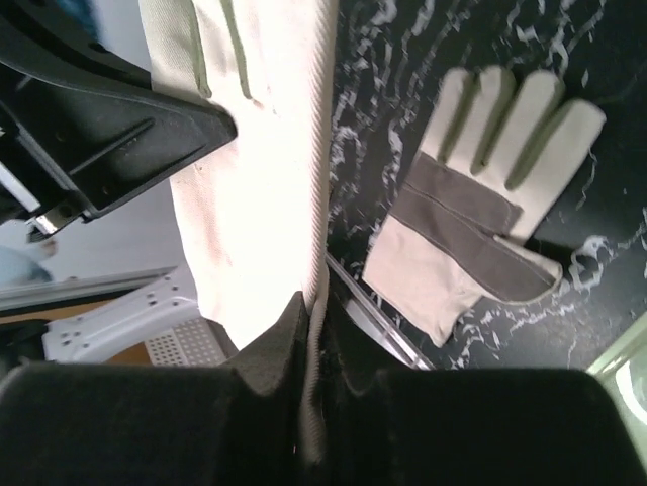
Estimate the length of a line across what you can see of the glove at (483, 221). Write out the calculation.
Physical size ≈ 25.5 cm
Edge pixels: (432, 341), (547, 72)
Size in the image = √((547 - 432)² + (341 - 72)²) = 293 px
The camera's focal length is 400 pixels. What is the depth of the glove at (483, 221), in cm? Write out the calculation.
Depth = focal length × physical size / size in the image = 400 × 25.5 / 293 = 34.8 cm
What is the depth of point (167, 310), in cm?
45.7
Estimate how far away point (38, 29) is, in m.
0.173
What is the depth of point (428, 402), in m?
0.032
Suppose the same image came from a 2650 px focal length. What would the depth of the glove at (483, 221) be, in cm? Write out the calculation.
Depth = focal length × physical size / size in the image = 2650 × 25.5 / 293 = 230.6 cm
